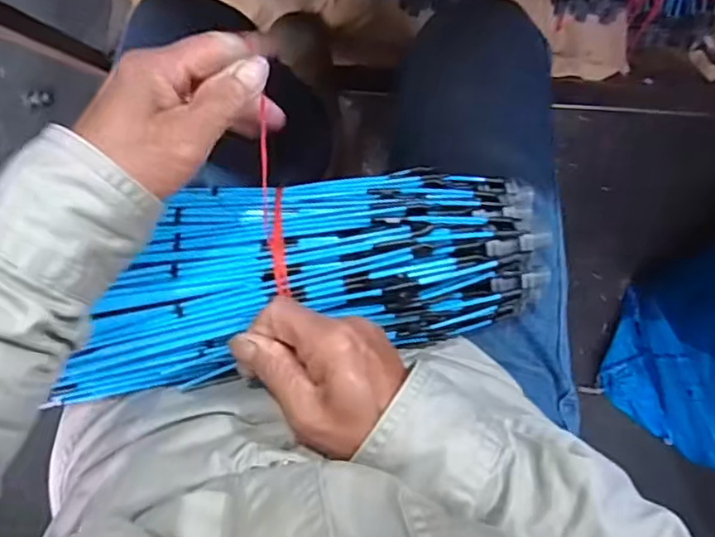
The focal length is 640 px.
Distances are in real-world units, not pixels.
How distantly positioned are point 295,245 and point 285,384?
0.251ft

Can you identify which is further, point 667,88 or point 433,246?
point 667,88

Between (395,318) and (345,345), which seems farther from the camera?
(395,318)

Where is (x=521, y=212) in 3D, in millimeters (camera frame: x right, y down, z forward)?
(97, -33, 376)

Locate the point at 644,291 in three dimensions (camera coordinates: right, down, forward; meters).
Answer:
(0.432, 0.034, 0.959)

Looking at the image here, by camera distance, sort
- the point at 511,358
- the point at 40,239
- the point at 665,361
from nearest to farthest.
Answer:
the point at 40,239 < the point at 511,358 < the point at 665,361

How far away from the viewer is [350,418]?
0.30m

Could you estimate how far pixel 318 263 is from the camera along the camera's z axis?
0.35m

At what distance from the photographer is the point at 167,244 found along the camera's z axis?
1.141 ft

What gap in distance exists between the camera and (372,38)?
80.6 centimetres

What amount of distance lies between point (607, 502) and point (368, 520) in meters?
0.12

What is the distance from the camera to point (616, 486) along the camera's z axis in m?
0.31

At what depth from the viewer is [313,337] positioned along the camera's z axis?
31.2 centimetres

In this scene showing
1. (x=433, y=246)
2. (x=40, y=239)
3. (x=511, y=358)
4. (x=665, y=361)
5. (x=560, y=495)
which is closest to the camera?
(x=40, y=239)

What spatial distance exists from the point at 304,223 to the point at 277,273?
0.112 feet

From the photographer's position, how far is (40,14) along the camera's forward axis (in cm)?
100.4

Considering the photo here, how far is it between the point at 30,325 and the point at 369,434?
15.5cm

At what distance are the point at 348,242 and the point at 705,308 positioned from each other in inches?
23.97

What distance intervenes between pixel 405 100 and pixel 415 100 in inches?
0.42

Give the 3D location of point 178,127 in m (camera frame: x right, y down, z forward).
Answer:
(-0.079, -0.063, 0.282)

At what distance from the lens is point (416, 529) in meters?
0.23

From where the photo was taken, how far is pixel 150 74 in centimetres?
28.3

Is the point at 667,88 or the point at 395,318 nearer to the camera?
the point at 395,318
